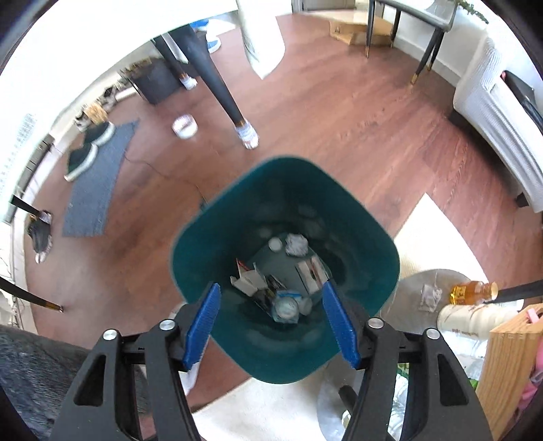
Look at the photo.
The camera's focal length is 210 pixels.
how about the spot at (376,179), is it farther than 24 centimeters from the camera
Yep.
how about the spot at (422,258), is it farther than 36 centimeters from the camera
Yep.
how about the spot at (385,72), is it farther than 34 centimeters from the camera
Yep.
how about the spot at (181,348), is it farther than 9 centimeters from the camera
Nope.
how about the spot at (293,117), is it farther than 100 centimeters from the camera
Nope.
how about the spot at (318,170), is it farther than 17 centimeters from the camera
Yep.
